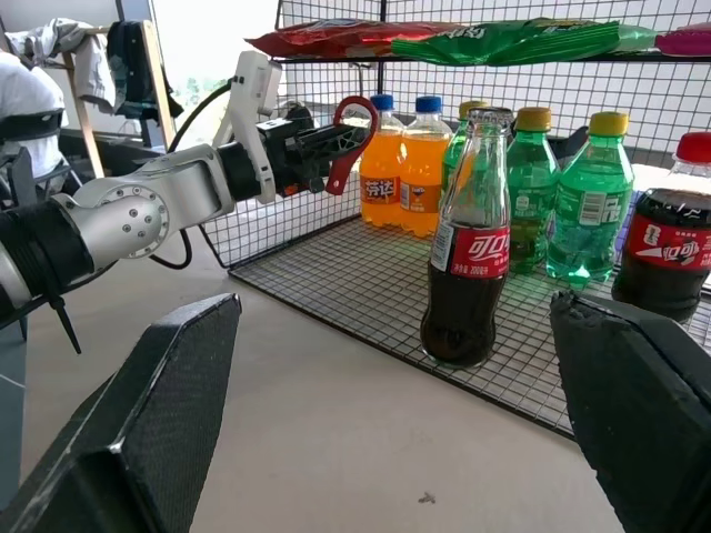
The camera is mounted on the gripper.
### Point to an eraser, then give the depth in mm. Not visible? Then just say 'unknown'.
unknown

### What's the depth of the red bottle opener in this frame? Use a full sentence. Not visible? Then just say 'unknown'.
The red bottle opener appears at a camera distance of 408 mm.

